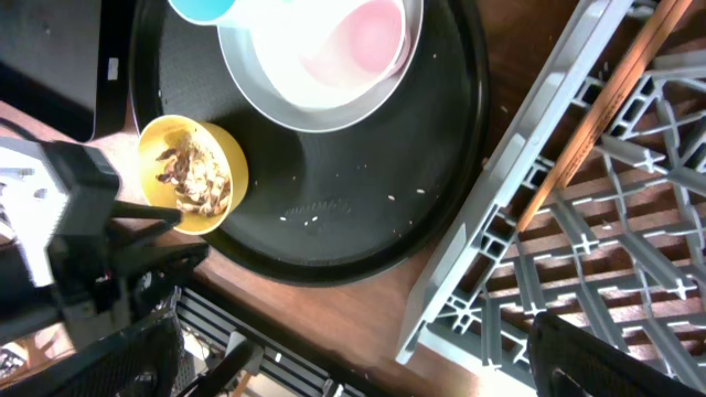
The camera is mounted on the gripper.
Lateral offset, tool tip to the grey plate at column 327, row 120?
[A] right 22 mm [B] left 22 mm
B
How far in front of the tool tip does the grey plate at column 327, row 120 sit along the gripper's pointing direction, ignoring sideways offset?
[A] 253 mm [B] 117 mm
A
